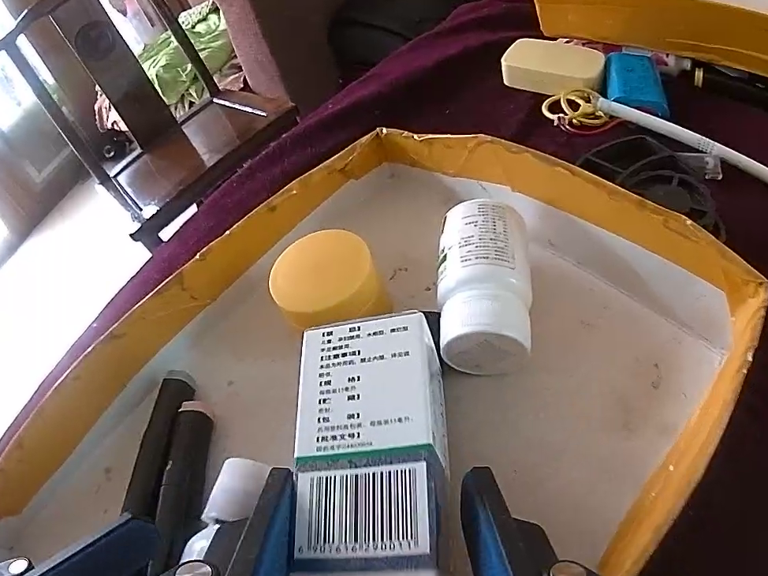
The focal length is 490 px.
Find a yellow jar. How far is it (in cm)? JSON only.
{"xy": [328, 289], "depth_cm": 16.7}
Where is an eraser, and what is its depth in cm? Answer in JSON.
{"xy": [553, 64], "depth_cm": 23.7}
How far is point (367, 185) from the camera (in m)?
0.222
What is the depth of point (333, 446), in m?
0.115
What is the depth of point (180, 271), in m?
0.189
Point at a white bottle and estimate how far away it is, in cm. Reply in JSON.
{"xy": [486, 297], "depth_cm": 14.9}
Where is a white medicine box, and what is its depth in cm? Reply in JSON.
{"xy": [367, 458], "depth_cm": 11.1}
